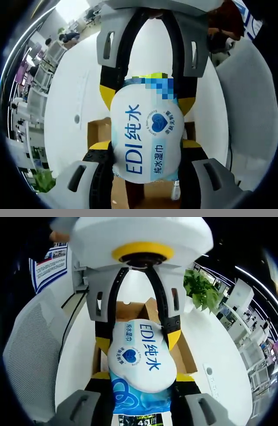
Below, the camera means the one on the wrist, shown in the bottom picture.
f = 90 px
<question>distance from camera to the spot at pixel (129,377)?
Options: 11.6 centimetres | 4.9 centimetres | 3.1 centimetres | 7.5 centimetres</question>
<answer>7.5 centimetres</answer>
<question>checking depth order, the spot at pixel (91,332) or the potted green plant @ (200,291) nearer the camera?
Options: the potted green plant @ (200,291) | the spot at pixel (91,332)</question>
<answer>the spot at pixel (91,332)</answer>
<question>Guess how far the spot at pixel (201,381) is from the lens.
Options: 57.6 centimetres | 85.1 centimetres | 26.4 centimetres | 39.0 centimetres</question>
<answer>26.4 centimetres</answer>
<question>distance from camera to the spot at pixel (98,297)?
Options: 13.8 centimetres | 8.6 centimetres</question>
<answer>8.6 centimetres</answer>
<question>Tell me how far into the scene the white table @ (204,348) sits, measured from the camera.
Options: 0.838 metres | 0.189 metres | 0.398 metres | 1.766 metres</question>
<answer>0.398 metres</answer>
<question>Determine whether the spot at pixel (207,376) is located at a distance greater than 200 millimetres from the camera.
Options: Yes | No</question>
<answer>Yes</answer>
